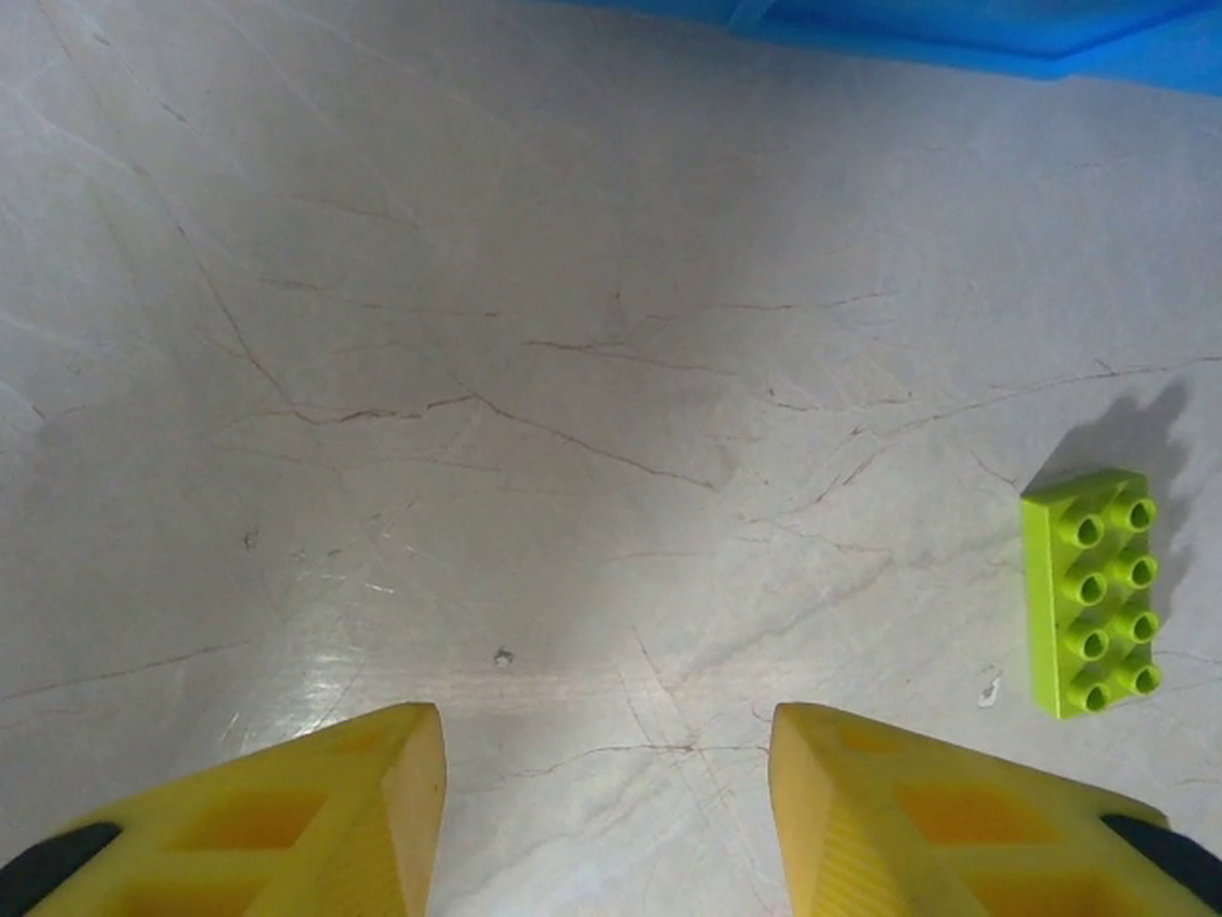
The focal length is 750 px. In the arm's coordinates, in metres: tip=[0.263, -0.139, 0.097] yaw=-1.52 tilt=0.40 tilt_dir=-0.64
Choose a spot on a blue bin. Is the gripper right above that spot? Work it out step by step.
Blue bin: at (1152, 42)
Where the gripper would land: (512, 566)
Error right in the image: about 0.129 m
Error up in the image: about 0.109 m
Image right, in the arm's axes = (cos(yaw), sin(yaw)) = (cos(-1.52), sin(-1.52)) = (0.051, -0.999)
Image up, in the arm's axes = (-sin(yaw), cos(yaw)) = (0.999, 0.051)
Move = error right * image right + error up * image up = 0.129 * (0.051, -0.999) + 0.109 * (0.999, 0.051) = (0.115, -0.123) m
Goal = tip + move = (0.263, -0.139) + (0.115, -0.123) = (0.378, -0.262) m
Distance to move = sqrt(0.115^2 + (-0.123)^2) = 0.168 m
Lined up (within 0.02 m)? 0.168 >= 0.02, so no
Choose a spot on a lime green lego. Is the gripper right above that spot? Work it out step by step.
Lime green lego: at (1093, 568)
Where the gripper would land: (512, 566)
Error right in the image: about 0.148 m
Error up in the image: about -0.009 m
Image right, in the arm's axes = (cos(yaw), sin(yaw)) = (cos(-1.52), sin(-1.52)) = (0.051, -0.999)
Image up, in the arm's axes = (-sin(yaw), cos(yaw)) = (0.999, 0.051)
Move = error right * image right + error up * image up = 0.148 * (0.051, -0.999) + (-0.009) * (0.999, 0.051) = (-0.001, -0.148) m
Goal = tip + move = (0.263, -0.139) + (-0.001, -0.148) = (0.262, -0.287) m
Distance to move = sqrt((-0.001)^2 + (-0.148)^2) = 0.148 m
Lined up (within 0.02 m)? 0.148 >= 0.02, so no
